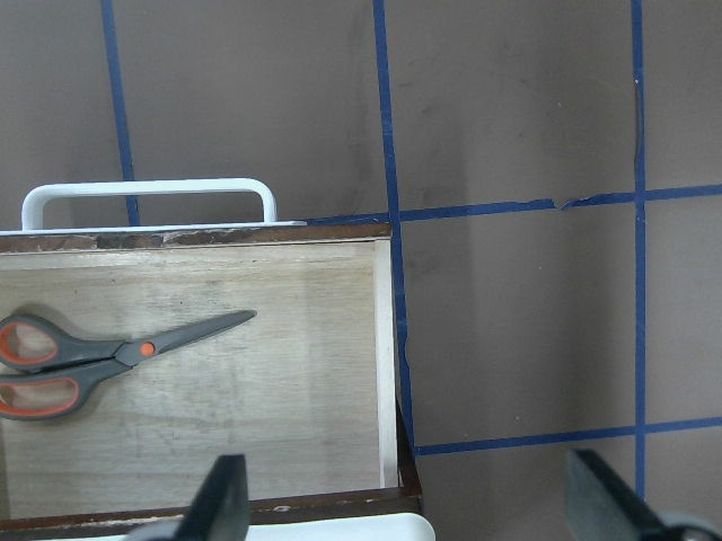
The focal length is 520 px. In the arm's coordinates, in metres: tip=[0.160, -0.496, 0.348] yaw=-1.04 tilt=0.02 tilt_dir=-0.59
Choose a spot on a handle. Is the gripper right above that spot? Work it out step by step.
Handle: pixel (46, 395)
Spot straight below the gripper: (375, 329)
Gap right in the image ≈ -0.237 m
Gap up in the image ≈ -0.044 m
Image right, in the arm's axes = (cos(yaw), sin(yaw)) = (cos(-1.04), sin(-1.04)) = (0.506, -0.862)
Image up, in the arm's axes = (-sin(yaw), cos(yaw)) = (0.862, 0.506)
Move = gap right × image right + gap up × image up = -0.237 × (0.506, -0.862) + (-0.044) × (0.862, 0.506) = (-0.158, 0.182) m
Target = tip + move = (0.160, -0.496) + (-0.158, 0.182) = (0.002, -0.314) m
Length of the move = √((-0.158)² + 0.182²) = 0.241 m
Lined up (within 0.02 m)? 0.241 ≥ 0.02, so no
